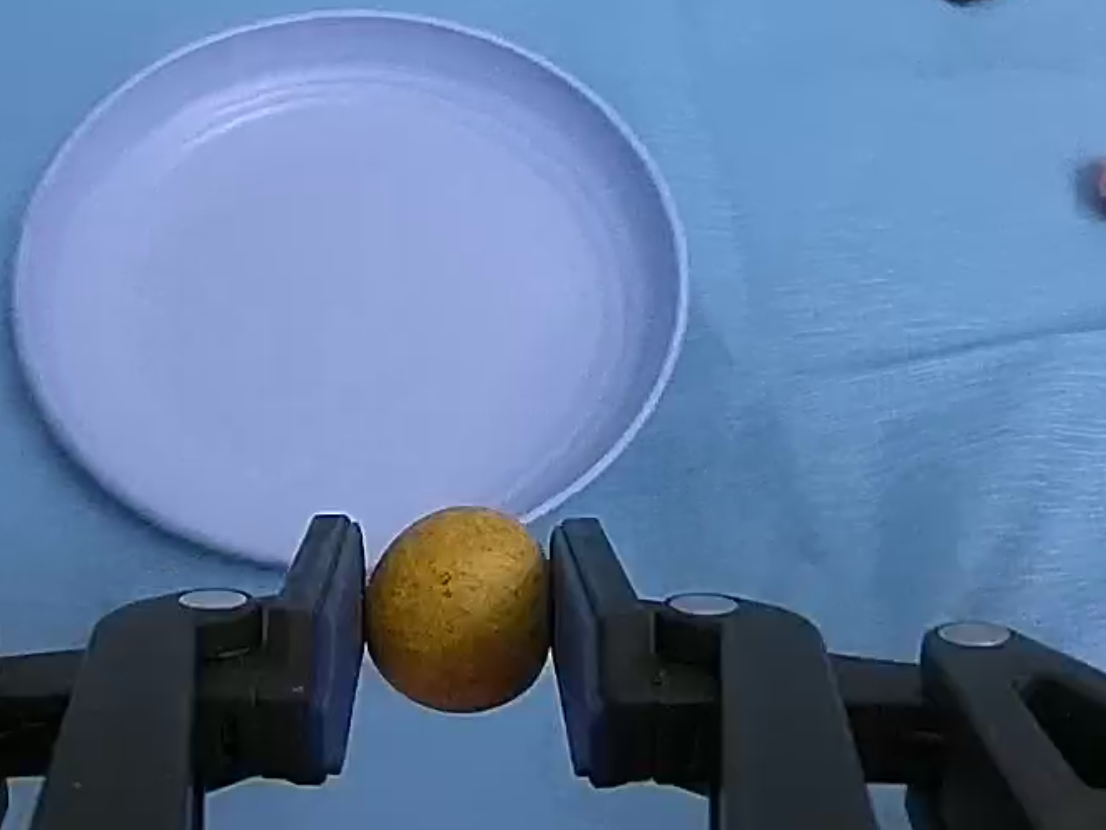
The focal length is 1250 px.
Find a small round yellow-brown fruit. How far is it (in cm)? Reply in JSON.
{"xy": [460, 630], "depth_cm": 12.5}
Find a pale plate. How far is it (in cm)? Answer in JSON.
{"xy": [101, 201], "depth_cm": 38.1}
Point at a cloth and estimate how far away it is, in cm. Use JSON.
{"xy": [836, 401], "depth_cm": 36.7}
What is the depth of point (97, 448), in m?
0.326
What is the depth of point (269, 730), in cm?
9.6
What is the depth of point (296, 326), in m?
0.371
